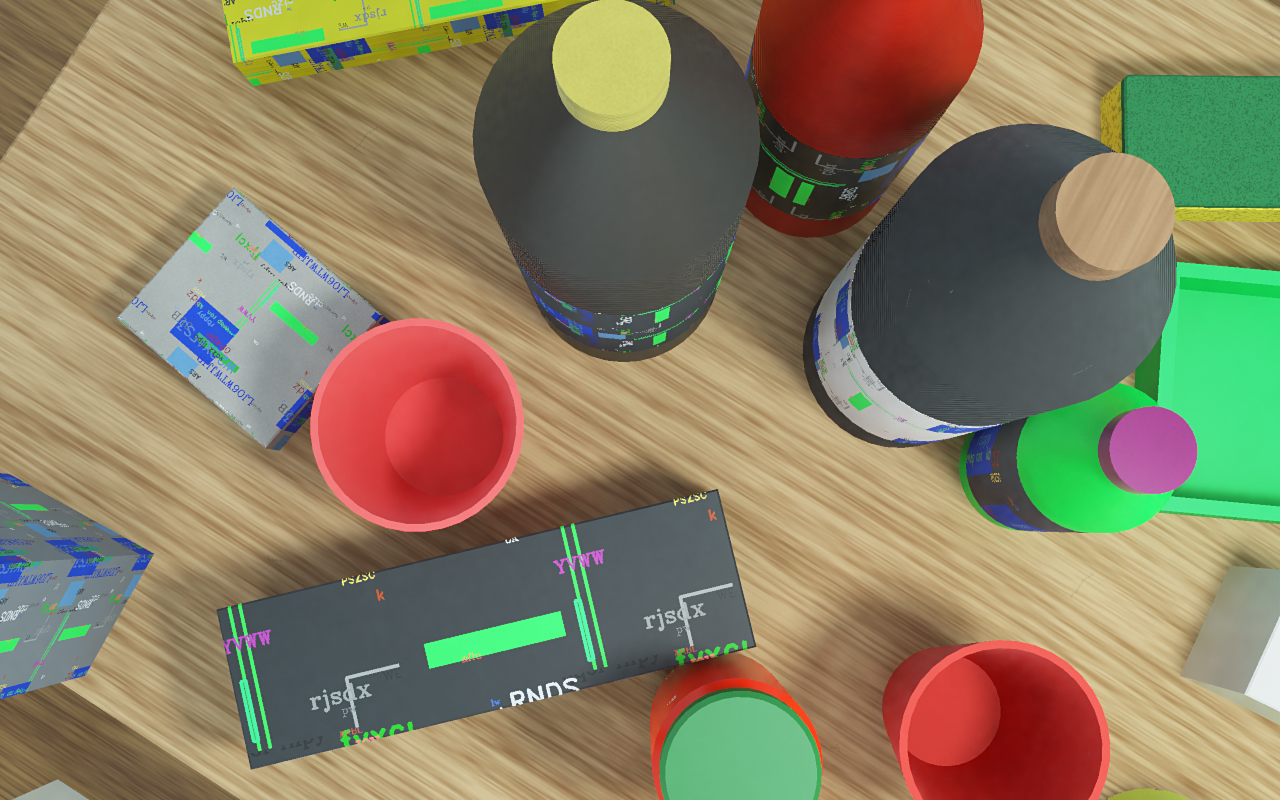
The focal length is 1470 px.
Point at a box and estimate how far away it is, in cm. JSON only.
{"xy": [250, 319], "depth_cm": 65.2}
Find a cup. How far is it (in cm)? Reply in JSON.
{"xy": [417, 425], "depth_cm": 67.2}
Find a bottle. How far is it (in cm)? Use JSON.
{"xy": [1080, 465], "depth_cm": 52.8}
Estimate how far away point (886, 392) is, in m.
0.527
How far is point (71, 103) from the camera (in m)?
0.688
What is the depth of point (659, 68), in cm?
37.2
